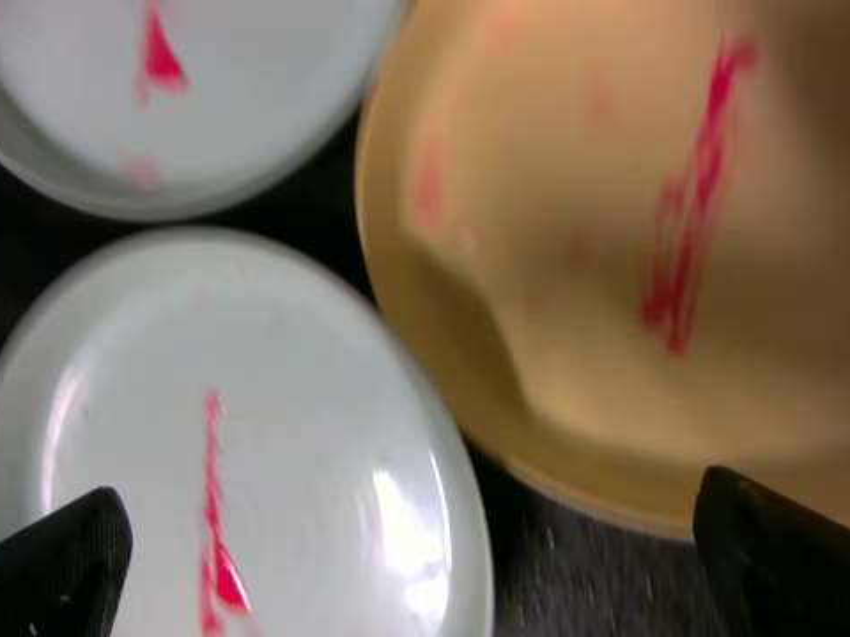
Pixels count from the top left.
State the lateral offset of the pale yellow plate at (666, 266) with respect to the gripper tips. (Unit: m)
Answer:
Something like 0.074 meters right.
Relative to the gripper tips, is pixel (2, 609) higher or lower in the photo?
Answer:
In the photo, pixel (2, 609) appears lower than the gripper tips.
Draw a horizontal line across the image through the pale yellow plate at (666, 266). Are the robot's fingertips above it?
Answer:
No.
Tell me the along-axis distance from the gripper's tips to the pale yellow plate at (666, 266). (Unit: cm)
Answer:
Something like 7.8 centimeters.
